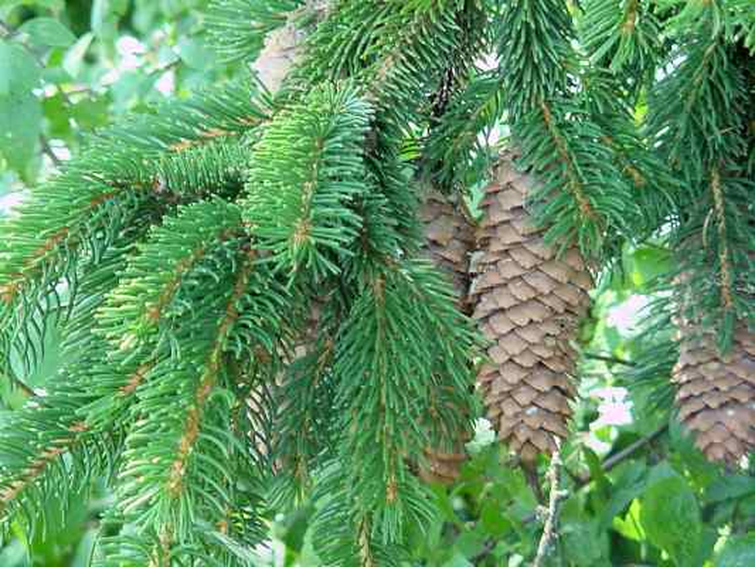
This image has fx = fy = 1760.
The depth of the hanging cone at (524, 318) is 750 millimeters.
Between the broad green leaf at (672, 518) and point (357, 367), the one that comes first in depth is point (357, 367).
The estimated distance from the broad green leaf at (672, 518) to the hanging cone at (524, 318) is 227 millimeters.
Of point (701, 274) and point (424, 332), the one farther from the camera is point (701, 274).
In the real scene, point (357, 367) and point (424, 332) are separated by 30 millimeters, point to point.
Point (701, 274) and point (441, 128) are 151 millimeters apart.
